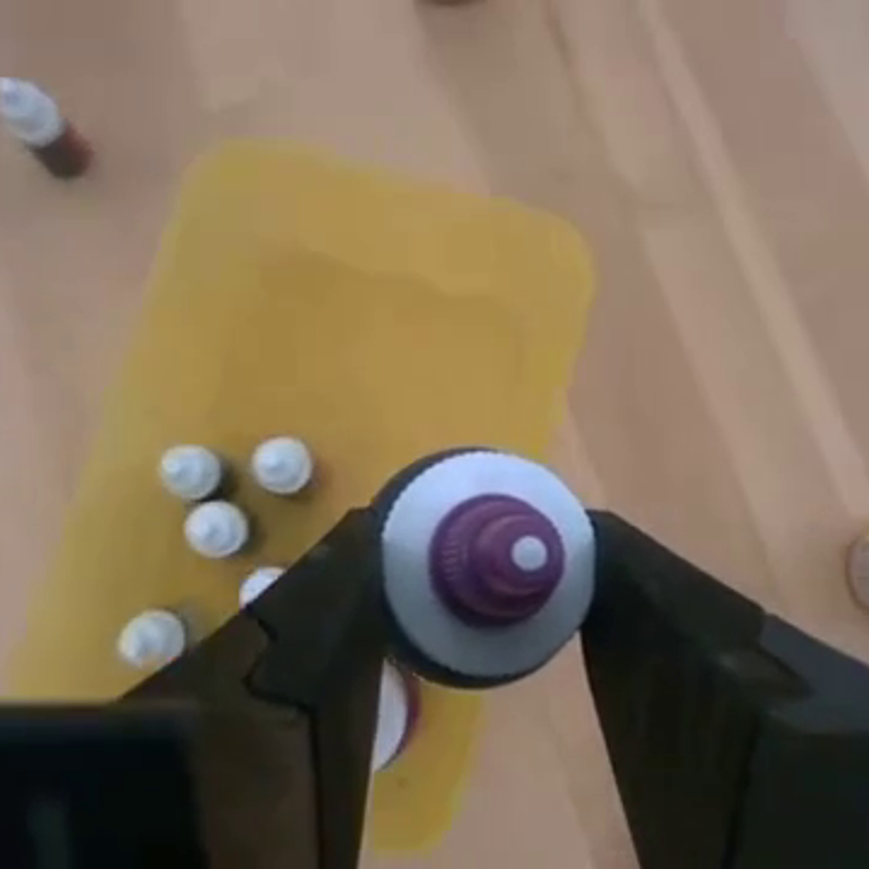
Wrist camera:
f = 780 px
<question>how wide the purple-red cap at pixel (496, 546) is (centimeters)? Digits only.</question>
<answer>1.5</answer>
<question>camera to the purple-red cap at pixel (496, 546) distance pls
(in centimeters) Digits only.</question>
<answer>8.4</answer>
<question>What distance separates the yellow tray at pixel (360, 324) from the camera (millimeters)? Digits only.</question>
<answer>290</answer>
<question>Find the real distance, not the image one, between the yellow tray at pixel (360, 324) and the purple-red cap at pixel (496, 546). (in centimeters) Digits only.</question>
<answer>21.4</answer>
